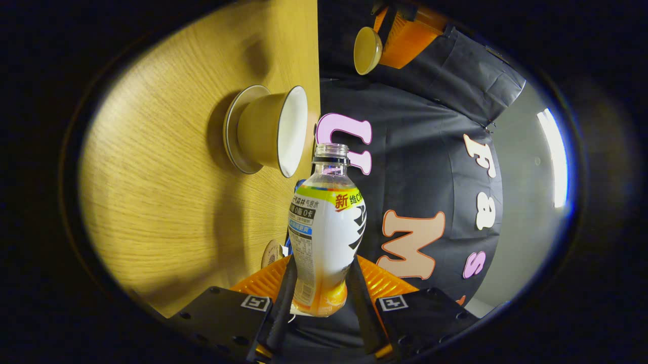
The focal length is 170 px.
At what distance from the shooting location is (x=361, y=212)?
4.12 inches

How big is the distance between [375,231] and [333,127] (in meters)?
0.532

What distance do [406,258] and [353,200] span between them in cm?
67.2

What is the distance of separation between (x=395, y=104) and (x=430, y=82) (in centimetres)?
29.1

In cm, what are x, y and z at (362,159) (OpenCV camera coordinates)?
(16.3, -13.2, 68.9)

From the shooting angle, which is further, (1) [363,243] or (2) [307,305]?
(1) [363,243]

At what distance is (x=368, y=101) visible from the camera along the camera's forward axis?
0.692 metres

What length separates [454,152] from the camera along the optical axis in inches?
27.60

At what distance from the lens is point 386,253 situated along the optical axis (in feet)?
1.934

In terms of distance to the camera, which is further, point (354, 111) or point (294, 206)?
point (354, 111)

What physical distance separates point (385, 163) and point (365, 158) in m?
0.098

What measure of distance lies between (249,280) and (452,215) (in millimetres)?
880

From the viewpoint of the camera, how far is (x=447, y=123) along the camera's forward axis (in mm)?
691

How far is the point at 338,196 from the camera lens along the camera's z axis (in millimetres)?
96

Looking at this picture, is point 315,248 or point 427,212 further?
point 427,212

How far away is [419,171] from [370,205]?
1.040 ft

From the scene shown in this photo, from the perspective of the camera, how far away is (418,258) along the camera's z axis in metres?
0.565

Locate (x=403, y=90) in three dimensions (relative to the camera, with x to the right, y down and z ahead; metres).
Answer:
(0.436, -0.603, 0.670)

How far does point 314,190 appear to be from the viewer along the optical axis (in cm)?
9.8

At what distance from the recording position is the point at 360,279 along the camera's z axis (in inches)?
3.57

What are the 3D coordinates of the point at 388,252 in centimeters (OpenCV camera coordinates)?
(26.3, 31.5, 58.9)
